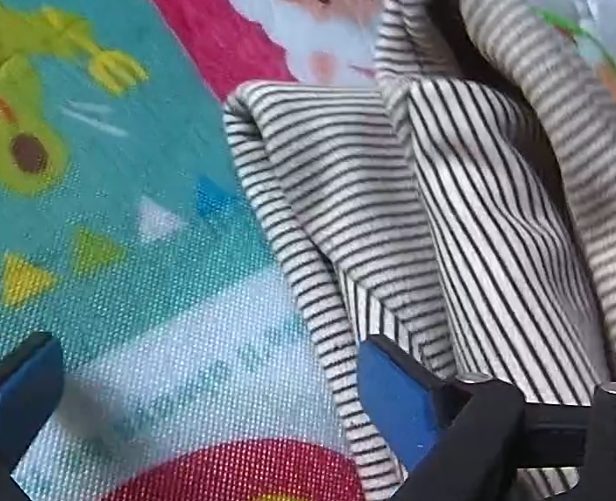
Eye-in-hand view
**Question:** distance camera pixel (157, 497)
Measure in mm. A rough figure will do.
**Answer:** 157

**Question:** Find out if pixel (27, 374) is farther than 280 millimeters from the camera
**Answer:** Nope.

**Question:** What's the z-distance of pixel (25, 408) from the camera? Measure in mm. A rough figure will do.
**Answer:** 111

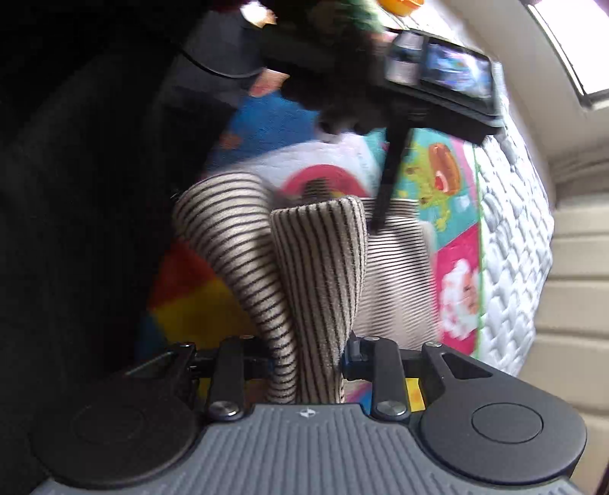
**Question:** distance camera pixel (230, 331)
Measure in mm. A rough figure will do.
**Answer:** 239

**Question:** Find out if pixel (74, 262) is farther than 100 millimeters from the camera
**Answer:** Yep.

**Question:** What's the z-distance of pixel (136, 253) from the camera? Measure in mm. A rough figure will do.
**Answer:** 204

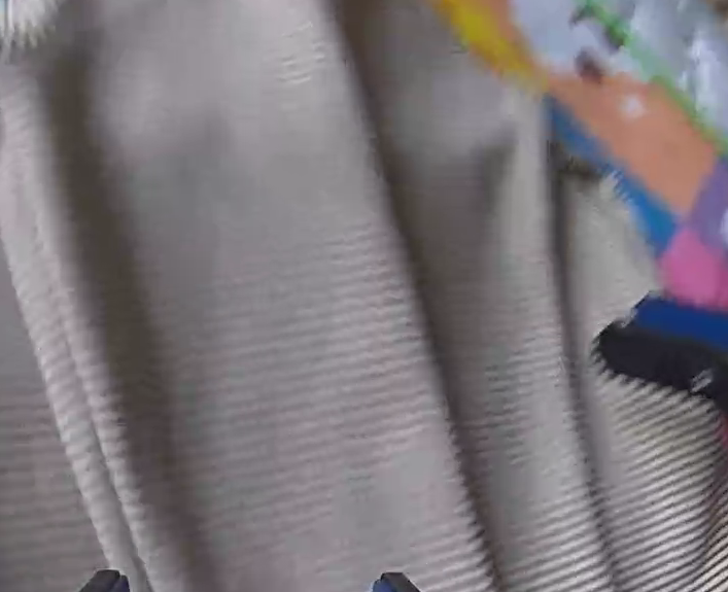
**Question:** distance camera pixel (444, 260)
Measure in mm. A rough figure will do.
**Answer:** 263

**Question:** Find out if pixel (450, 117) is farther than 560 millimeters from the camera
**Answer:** Nope.

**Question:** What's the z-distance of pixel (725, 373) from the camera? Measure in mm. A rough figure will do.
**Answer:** 226

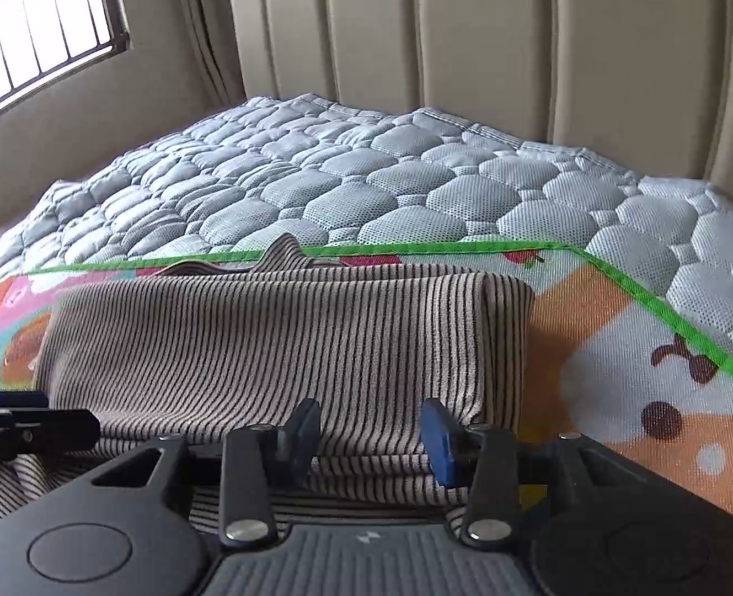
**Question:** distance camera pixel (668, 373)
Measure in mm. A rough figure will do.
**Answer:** 160

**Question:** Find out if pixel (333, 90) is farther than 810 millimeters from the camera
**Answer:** Nope.

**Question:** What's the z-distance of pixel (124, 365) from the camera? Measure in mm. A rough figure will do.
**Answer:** 173

